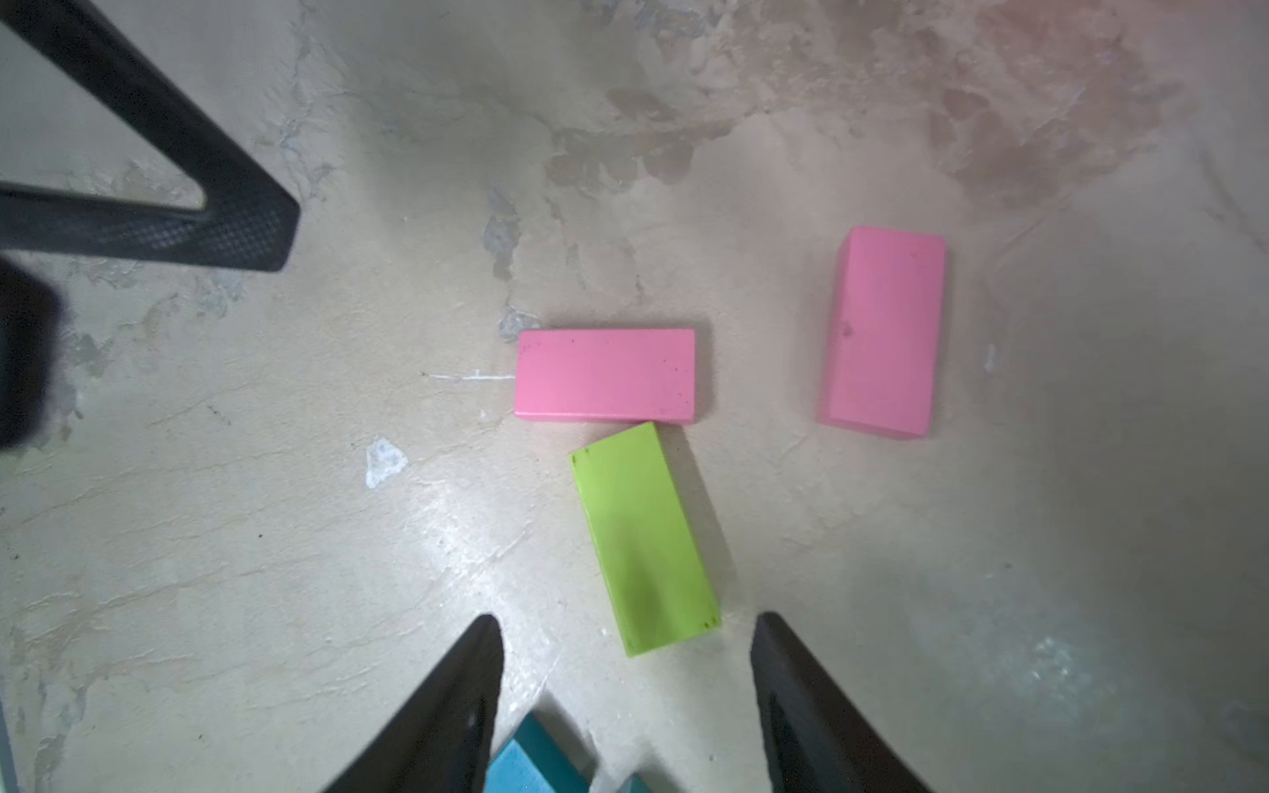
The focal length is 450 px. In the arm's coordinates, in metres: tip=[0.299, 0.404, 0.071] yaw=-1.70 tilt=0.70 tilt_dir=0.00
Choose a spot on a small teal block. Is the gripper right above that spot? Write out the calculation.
Small teal block: pixel (531, 766)
Going straight down, the gripper lands at: (644, 607)
Offset right in the image ~ -0.034 m
Offset up in the image ~ -0.042 m
Image right, in the arm's axes = (cos(yaw), sin(yaw)) = (cos(-1.70), sin(-1.70)) = (-0.129, -0.992)
Image up, in the arm's axes = (-sin(yaw), cos(yaw)) = (0.992, -0.129)
Move = offset right * image right + offset up * image up = -0.034 * (-0.129, -0.992) + (-0.042) * (0.992, -0.129) = (-0.037, 0.039) m
Goal = tip + move = (0.299, 0.404) + (-0.037, 0.039) = (0.262, 0.443) m
Distance to move = sqrt((-0.037)**2 + 0.039**2) = 0.054 m
Lined up (within 0.02 m)? 0.054 >= 0.02, so no
